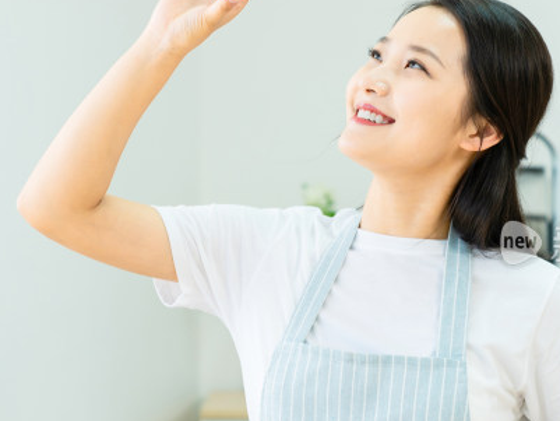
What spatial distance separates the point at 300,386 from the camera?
135 cm

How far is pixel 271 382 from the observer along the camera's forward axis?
1386mm

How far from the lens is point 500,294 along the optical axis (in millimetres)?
1408

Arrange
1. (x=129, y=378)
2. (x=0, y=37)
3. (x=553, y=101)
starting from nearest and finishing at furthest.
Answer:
(x=0, y=37), (x=129, y=378), (x=553, y=101)

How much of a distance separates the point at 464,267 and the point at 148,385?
4.56 ft

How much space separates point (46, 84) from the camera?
223 centimetres

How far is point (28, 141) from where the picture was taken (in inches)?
85.9

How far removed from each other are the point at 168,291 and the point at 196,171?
5.24 ft

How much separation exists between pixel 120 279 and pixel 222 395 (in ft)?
2.07

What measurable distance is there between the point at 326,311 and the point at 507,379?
247 millimetres

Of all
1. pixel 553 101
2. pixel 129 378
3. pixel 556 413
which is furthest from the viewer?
pixel 553 101

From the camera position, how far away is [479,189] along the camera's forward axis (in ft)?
5.09

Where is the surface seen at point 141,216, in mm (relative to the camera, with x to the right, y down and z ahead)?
(-183, 7, 1427)

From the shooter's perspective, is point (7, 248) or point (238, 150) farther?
point (238, 150)

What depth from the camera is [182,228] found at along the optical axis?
1.45m

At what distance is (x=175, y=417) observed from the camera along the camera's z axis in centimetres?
286

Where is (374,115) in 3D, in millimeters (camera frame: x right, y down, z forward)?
(124, -124, 1423)

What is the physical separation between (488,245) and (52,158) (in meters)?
0.60

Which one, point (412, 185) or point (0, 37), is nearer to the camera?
point (412, 185)

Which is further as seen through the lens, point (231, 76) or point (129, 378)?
point (231, 76)

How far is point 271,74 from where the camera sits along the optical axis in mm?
3120

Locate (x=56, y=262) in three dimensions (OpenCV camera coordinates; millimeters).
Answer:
(-467, 108, 2252)

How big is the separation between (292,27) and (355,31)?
180 mm
